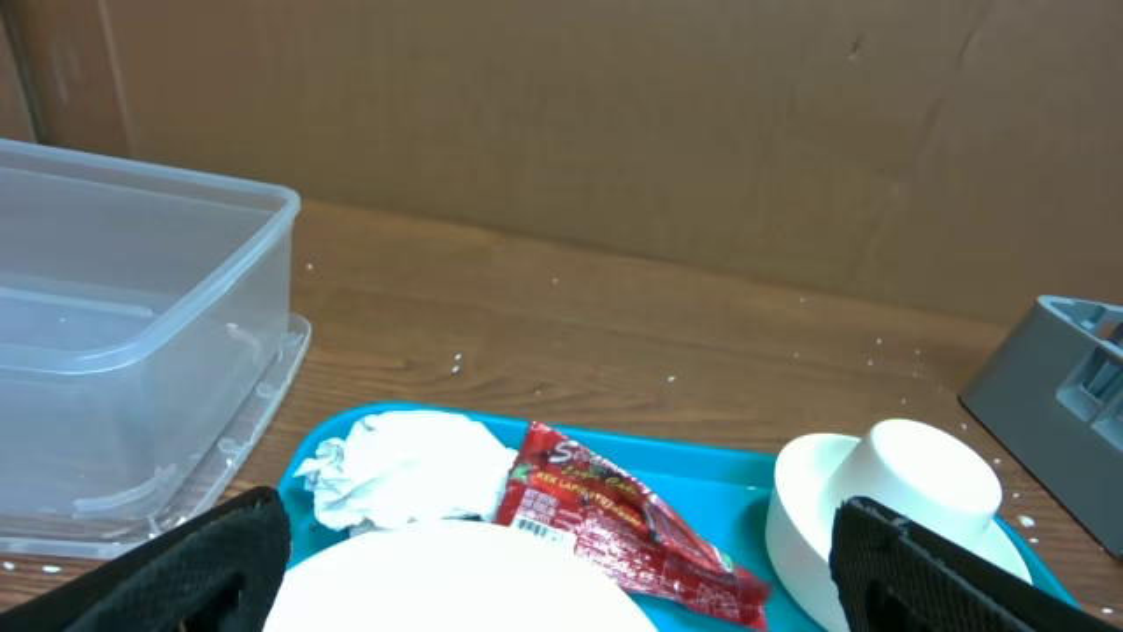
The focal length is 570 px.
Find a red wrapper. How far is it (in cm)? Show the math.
Location: (574, 501)
Opposite edges: (513, 469), (765, 601)
Span in pixels = √((765 − 513)² + (601 − 469)²) = 284 px
Actual span ≈ 13.3 cm
Depth = focal length × actual span / span in pixels = 570 × 13.3 / 284 = 26.7 cm
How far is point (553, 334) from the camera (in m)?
0.462
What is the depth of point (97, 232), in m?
0.356
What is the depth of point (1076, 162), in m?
0.561
